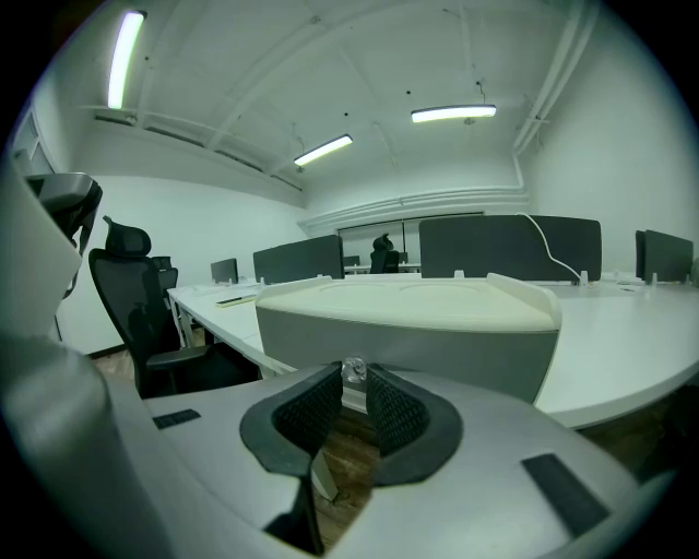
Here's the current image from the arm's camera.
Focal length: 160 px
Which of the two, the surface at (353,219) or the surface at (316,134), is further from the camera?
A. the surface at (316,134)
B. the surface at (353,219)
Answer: B
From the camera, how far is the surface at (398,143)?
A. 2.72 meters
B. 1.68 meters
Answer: A
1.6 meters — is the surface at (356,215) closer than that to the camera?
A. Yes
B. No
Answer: B
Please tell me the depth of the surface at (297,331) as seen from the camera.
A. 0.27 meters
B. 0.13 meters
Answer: B
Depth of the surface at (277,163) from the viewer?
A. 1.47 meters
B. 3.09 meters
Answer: B
